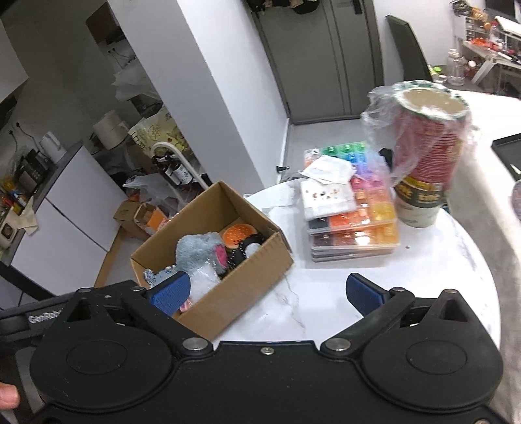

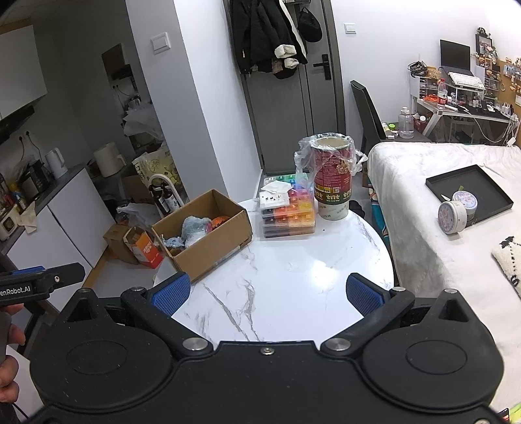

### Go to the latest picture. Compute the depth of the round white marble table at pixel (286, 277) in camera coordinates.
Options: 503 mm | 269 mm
503 mm

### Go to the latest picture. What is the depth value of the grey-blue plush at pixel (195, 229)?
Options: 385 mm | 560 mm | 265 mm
560 mm

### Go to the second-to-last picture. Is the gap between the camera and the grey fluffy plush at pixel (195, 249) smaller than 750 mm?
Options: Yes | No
Yes

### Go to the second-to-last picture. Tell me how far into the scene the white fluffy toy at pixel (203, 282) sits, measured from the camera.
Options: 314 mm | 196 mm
314 mm

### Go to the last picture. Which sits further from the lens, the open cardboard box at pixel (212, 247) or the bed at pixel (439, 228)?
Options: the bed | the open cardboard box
the bed

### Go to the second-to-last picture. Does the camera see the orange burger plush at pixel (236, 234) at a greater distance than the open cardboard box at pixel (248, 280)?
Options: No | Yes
Yes

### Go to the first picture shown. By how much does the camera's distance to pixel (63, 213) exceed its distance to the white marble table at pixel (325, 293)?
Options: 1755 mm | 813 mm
813 mm

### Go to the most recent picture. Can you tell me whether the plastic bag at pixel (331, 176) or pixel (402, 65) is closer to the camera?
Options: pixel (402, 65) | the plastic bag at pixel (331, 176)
the plastic bag at pixel (331, 176)

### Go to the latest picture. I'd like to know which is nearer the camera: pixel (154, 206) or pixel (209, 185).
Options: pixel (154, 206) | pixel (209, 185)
pixel (209, 185)

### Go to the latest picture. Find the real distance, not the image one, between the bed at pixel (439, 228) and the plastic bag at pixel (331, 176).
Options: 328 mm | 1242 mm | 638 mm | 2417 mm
638 mm

